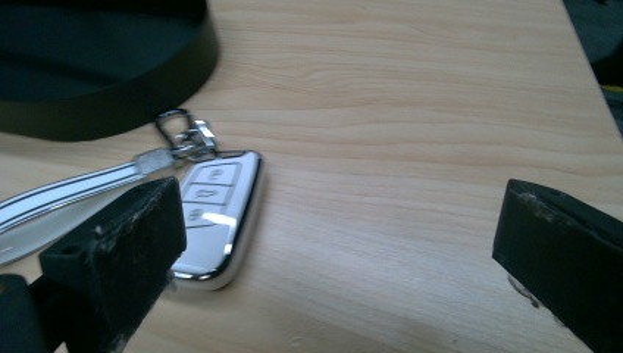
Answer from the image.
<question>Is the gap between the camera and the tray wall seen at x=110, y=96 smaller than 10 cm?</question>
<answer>No</answer>
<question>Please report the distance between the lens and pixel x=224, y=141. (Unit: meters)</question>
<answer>Roughly 0.179 m</answer>
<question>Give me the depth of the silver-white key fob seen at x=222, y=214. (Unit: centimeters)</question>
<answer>Roughly 13.1 cm</answer>
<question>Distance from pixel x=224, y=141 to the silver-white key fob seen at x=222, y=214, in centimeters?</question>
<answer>Roughly 6.0 cm</answer>
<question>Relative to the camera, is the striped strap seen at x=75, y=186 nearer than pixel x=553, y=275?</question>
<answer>No</answer>
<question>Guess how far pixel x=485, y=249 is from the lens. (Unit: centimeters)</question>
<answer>Roughly 13.5 cm</answer>
